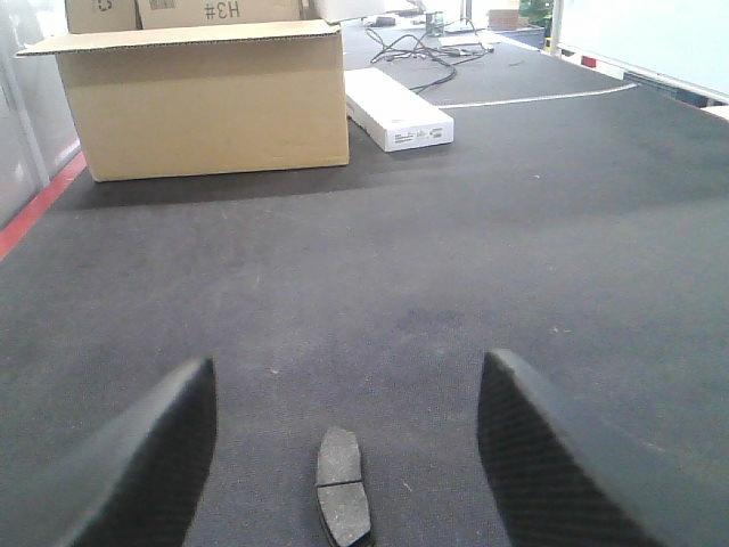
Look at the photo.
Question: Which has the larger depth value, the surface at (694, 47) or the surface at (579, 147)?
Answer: the surface at (694, 47)

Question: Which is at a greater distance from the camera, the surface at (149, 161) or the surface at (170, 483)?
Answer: the surface at (149, 161)

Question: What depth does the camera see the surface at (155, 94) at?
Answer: 93.0 centimeters

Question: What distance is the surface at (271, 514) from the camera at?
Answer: 39.4 centimeters

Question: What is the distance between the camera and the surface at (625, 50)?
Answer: 149.9 centimeters

